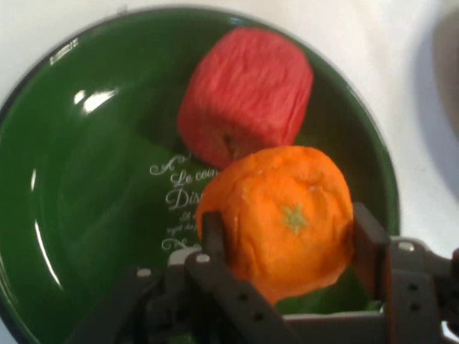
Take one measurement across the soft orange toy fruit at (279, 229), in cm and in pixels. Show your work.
Actual span ≈ 5.1 cm
Edges: (255, 153), (300, 294)
Span in pixels = √((300 - 255)² + (294 - 153)²) = 148 px
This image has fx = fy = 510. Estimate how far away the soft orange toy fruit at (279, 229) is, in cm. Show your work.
Distance from the camera = focal length × actual span / span in pixels = 510 × 5.1 / 148 = 17.6 cm
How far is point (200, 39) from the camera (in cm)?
31.2
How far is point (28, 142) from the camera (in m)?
0.28
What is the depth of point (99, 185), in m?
0.29
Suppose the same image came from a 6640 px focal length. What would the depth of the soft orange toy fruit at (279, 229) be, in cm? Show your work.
Distance from the camera = focal length × actual span / span in pixels = 6640 × 5.1 / 148 = 228.8 cm
